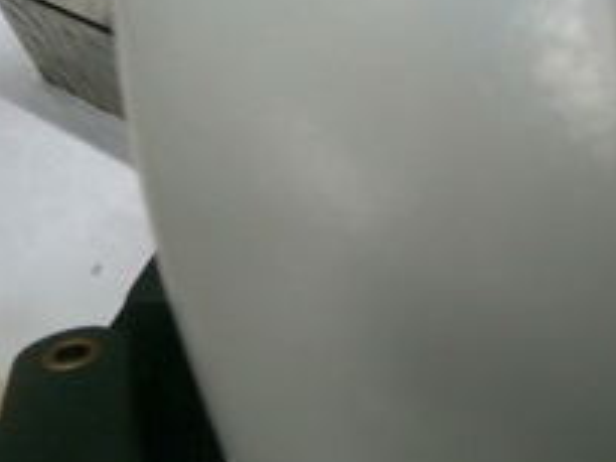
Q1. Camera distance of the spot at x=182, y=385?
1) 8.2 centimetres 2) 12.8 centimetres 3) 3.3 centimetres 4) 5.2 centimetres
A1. 1)

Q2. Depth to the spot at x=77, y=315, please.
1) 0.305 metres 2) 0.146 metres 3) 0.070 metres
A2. 1)

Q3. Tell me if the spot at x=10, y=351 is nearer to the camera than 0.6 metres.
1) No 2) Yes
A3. 2)

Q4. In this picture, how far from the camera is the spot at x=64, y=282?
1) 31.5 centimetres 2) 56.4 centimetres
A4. 1)

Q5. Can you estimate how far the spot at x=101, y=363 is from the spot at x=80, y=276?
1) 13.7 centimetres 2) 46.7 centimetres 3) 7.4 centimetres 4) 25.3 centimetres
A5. 4)

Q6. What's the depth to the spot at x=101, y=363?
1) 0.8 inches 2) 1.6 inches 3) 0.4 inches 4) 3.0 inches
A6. 4)

